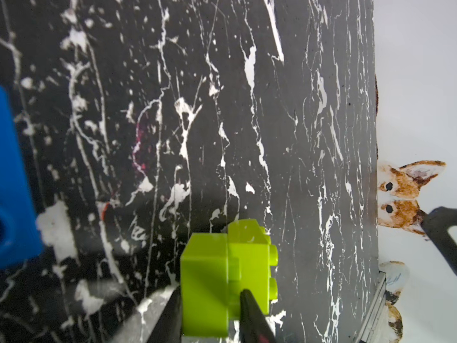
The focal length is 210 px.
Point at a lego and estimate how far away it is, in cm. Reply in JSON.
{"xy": [226, 262], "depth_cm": 8.4}
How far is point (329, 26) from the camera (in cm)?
23.7
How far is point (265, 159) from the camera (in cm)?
15.9
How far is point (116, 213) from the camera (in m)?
0.09
